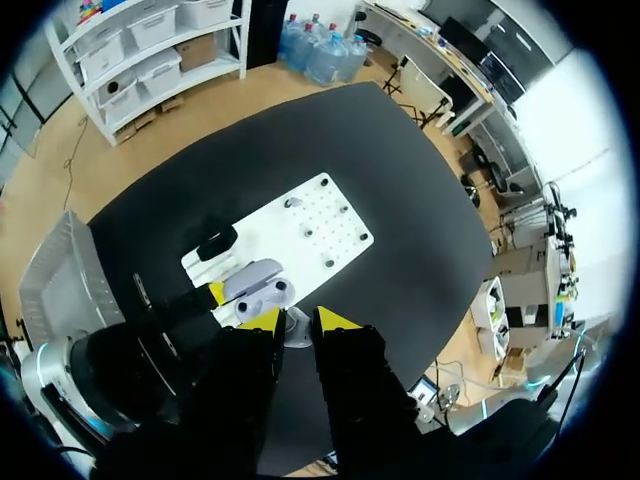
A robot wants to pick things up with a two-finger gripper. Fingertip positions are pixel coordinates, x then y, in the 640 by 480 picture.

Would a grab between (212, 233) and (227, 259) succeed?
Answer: Yes

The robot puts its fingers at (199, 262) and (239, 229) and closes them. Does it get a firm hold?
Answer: Yes

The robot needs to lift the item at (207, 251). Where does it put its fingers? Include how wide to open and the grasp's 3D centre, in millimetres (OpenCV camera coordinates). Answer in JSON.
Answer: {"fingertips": [[211, 233], [227, 260]], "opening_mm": 49, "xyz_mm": [-133, 21, 304]}

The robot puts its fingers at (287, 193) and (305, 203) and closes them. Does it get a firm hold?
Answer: No

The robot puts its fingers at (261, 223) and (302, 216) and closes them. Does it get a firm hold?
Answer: No

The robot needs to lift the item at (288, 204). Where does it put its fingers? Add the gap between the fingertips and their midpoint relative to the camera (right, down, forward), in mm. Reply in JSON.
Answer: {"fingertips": [[271, 207], [311, 203]], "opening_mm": 68, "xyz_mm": [-24, -46, 345]}

